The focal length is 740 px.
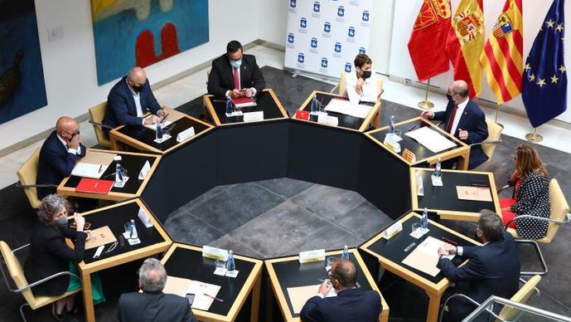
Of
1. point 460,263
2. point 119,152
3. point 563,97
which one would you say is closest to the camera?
point 460,263

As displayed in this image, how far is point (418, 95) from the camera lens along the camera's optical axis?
10516 millimetres

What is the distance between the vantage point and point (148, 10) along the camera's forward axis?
973cm

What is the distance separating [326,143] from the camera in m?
8.01

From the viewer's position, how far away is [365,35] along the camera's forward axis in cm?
1041

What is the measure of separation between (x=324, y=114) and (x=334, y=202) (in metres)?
0.97

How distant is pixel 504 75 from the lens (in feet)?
30.9

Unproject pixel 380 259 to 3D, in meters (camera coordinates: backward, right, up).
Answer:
(-5.90, 0.76, -0.79)

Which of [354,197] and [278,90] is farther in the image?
[278,90]

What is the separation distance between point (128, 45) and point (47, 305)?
4.30 m

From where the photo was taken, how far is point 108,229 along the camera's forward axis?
20.0 ft

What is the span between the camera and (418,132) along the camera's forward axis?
7.75m

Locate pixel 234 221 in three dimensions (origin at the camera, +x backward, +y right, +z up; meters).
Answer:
(-7.67, -0.54, -0.63)

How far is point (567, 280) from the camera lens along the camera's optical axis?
22.7 ft

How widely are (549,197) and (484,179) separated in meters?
0.61

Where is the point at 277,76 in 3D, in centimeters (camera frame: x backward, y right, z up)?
(-1102, -12, 126)

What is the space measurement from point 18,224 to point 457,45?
5893mm

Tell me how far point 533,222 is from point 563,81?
309 cm

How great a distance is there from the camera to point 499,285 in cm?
563

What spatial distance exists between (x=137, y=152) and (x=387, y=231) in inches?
109

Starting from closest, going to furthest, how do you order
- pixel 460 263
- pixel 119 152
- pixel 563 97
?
pixel 460 263 < pixel 119 152 < pixel 563 97

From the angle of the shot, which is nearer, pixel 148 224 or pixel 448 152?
pixel 148 224

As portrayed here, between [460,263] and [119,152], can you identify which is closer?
[460,263]
